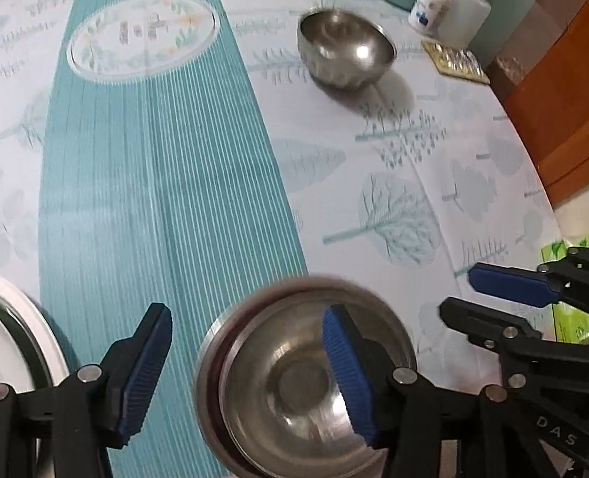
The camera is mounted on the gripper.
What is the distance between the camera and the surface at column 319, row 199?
28.5 centimetres.
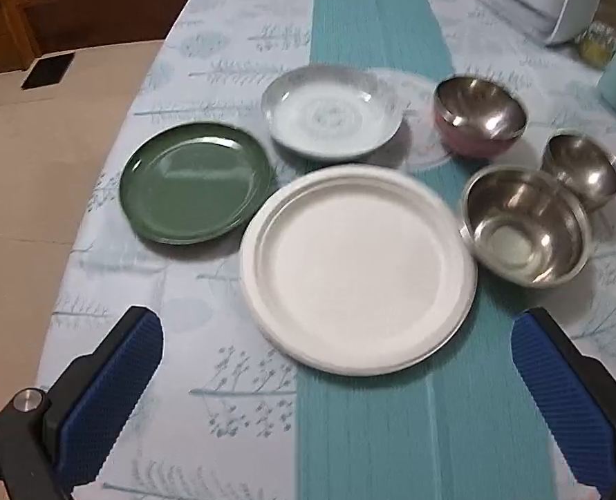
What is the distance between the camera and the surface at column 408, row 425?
33.2 centimetres.
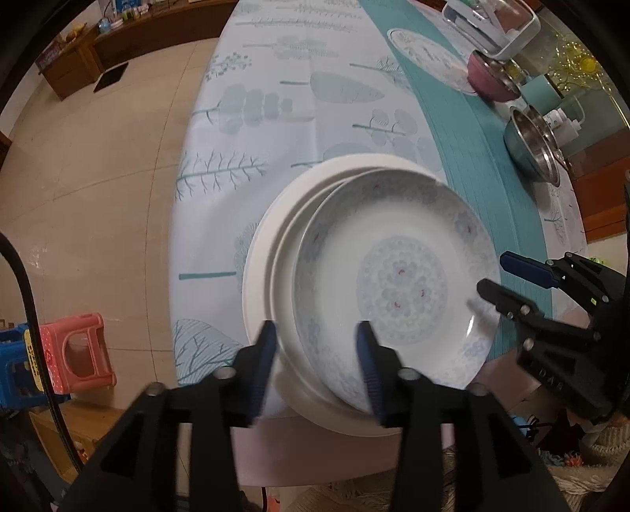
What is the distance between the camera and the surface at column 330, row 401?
14.3 centimetres.
